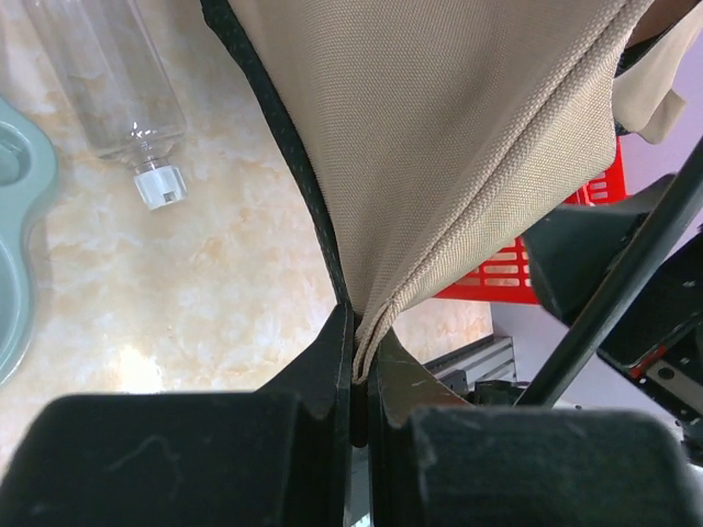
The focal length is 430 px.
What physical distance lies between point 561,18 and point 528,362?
0.84 m

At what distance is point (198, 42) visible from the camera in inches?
15.40

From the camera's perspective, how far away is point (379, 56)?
0.11m

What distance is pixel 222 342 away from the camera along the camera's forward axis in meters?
0.38

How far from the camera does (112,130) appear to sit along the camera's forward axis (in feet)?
1.04

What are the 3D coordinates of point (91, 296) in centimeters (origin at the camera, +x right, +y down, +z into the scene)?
(-19.2, 2.4, 30.7)

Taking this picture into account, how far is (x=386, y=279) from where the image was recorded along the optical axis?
10.9 centimetres

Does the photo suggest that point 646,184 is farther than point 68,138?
Yes

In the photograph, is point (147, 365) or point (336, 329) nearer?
point (336, 329)

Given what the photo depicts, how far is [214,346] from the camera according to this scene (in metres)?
0.38

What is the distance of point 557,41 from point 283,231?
1.244 feet

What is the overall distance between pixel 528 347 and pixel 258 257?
2.047 feet

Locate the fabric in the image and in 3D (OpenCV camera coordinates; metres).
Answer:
[461,143], at (0.026, -0.030, 0.105)

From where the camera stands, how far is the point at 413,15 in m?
0.11

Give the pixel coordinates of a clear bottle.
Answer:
(110, 82)

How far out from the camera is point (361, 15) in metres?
0.11

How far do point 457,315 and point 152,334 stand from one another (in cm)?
49.2

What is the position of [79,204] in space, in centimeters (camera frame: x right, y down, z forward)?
(-20.0, -4.3, 30.6)
